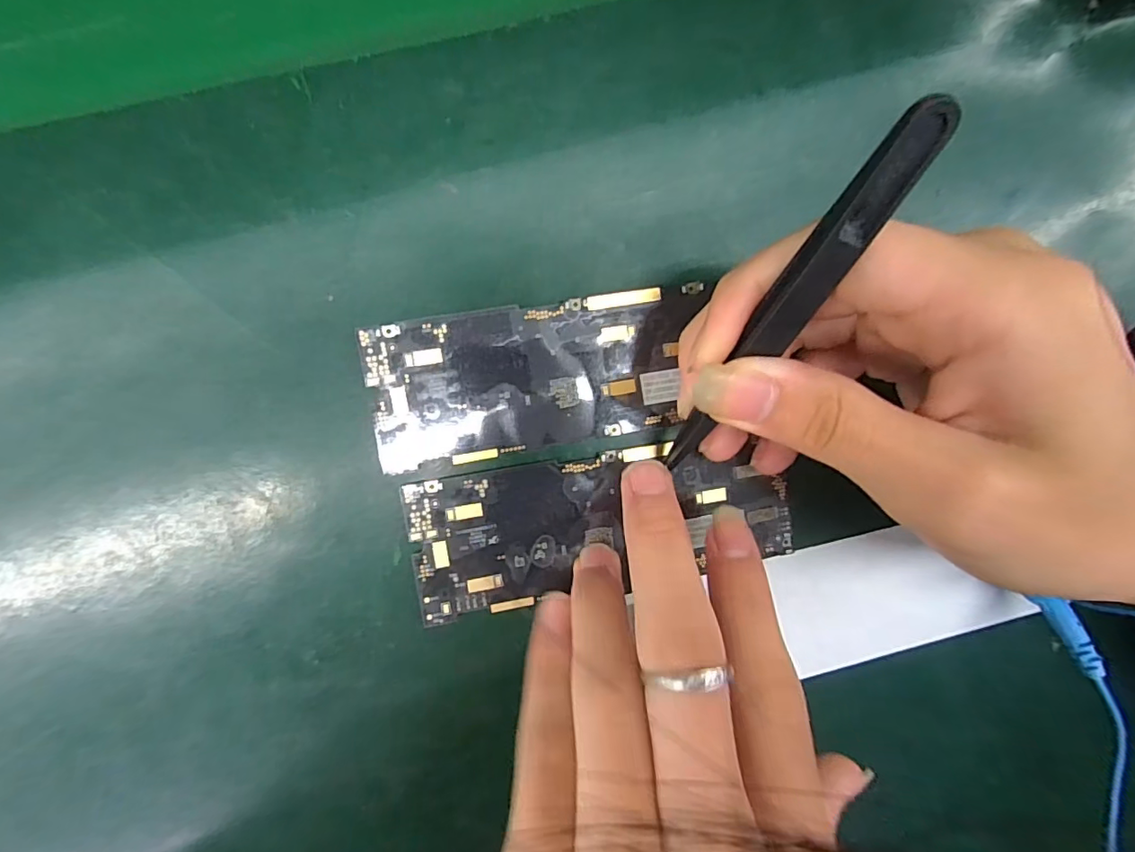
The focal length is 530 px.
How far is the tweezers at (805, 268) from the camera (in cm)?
13.0
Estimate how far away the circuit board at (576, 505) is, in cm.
17.5
